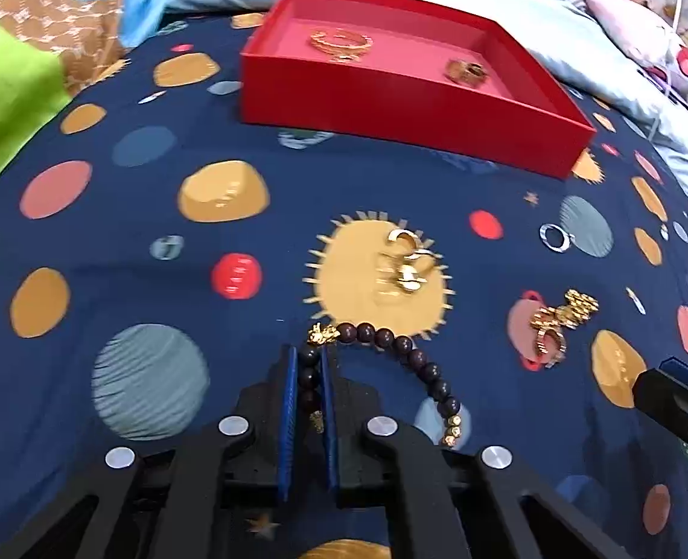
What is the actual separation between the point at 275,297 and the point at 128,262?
0.070 metres

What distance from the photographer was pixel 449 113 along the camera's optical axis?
0.668 feet

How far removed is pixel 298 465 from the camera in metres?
0.119

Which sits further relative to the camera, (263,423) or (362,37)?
(362,37)

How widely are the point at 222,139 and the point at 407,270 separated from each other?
0.441ft

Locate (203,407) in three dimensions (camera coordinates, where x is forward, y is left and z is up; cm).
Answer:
(12.4, 5.0, -4.8)

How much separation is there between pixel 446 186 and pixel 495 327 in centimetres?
9.1

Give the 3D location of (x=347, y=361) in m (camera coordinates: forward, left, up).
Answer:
(0.145, -0.002, -0.032)

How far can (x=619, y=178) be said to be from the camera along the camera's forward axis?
27.4 cm

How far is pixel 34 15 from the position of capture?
0.581 feet

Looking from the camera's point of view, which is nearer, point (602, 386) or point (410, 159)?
point (602, 386)

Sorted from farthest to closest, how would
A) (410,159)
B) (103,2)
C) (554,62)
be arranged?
(554,62) > (103,2) > (410,159)

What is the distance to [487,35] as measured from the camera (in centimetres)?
34.6

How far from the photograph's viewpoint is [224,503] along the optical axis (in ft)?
0.184

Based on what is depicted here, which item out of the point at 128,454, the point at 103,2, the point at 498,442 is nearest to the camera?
the point at 128,454

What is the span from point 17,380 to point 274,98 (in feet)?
0.668

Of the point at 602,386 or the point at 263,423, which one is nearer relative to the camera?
the point at 263,423

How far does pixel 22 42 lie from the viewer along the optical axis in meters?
0.165

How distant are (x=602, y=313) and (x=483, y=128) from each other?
13.6 cm

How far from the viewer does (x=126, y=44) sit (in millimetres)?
279

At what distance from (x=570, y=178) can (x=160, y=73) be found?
345 mm

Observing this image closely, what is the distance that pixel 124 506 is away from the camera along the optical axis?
4.8 centimetres

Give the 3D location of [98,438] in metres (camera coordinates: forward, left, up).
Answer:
(0.107, 0.089, -0.061)
